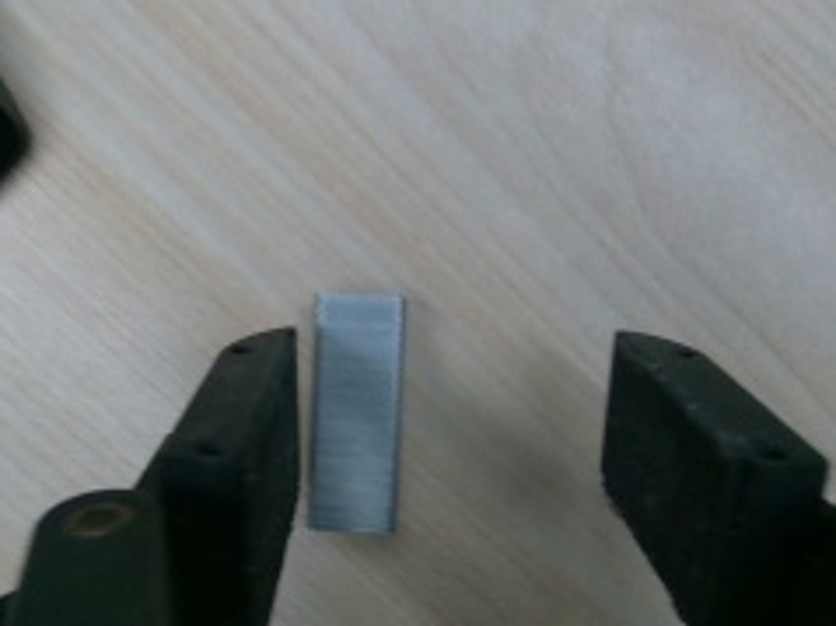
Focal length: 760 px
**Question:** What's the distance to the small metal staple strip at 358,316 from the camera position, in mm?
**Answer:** 96 mm

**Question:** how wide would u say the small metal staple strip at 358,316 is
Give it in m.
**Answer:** 0.011 m

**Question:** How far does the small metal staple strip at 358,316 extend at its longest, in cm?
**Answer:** 3.3 cm

